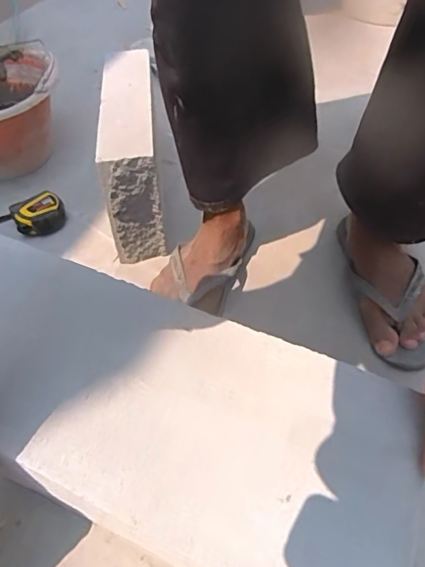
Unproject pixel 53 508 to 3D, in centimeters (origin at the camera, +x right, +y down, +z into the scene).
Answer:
(-16.6, 22.8, 52.6)

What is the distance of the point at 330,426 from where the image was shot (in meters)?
0.422

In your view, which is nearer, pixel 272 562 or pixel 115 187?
pixel 272 562

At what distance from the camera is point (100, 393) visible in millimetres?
436

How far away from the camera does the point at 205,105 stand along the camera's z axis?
1.689 ft

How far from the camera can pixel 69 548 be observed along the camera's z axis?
505mm

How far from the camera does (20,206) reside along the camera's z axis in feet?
2.407

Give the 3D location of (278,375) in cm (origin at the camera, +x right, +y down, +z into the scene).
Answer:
(6.0, 8.0, 45.7)

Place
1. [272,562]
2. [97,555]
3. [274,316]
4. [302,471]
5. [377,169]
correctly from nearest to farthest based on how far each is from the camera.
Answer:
1. [272,562]
2. [302,471]
3. [97,555]
4. [377,169]
5. [274,316]

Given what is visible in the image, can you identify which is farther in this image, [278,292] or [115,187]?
[278,292]

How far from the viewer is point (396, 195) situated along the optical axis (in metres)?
0.575

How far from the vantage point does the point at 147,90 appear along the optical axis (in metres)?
0.658

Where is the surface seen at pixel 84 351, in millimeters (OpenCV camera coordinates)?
(-136, 68, 516)

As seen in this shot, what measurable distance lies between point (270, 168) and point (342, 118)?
386mm

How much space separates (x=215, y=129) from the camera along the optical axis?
54.3cm

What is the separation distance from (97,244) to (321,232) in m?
0.351

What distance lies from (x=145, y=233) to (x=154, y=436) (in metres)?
0.330

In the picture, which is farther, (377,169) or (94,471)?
(377,169)

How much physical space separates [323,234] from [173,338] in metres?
0.363

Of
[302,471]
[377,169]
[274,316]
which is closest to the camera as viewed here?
[302,471]

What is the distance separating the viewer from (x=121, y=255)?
2.312ft

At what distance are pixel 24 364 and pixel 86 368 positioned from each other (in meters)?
0.064

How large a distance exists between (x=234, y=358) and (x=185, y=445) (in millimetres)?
90
